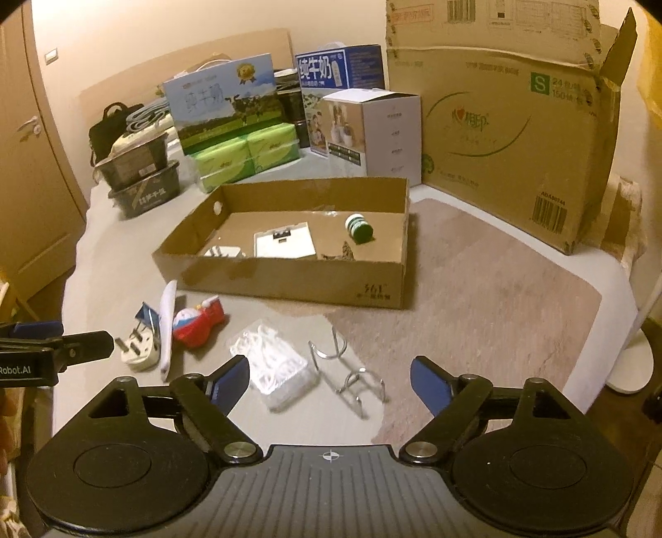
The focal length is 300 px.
If I'm looking through this camera, how far away is the shallow cardboard tray at [289, 282]?
A. 0.349 meters
B. 0.150 meters
C. 0.532 meters
D. 0.229 meters

A

What's the range from the camera to the large cardboard box at [509, 132]?
A. 0.356 meters
B. 1.719 meters
C. 3.780 meters
D. 0.782 meters

A

Taking the white plug at [138, 352] as the closer one, how much farther is point [399, 135]?
A. 1.353 meters
B. 0.175 meters
C. 0.346 meters
D. 0.684 meters

B

How far is the large cardboard box at [509, 132] to point [144, 64]?
A. 1.828 meters
B. 2.908 meters

A

How far from the white plug at [138, 352] is the shallow cardboard tray at [289, 282]?
A. 0.202 meters
B. 0.112 meters
C. 0.365 meters

A

What's the distance from my viewpoint to the small green-capped jar at [358, 228]?
A. 0.292 meters
B. 0.425 meters

B

How far does the camera sit from point [144, 64]?
A. 1.152 meters
B. 2.409 meters
C. 10.533 meters
D. 5.037 meters

A

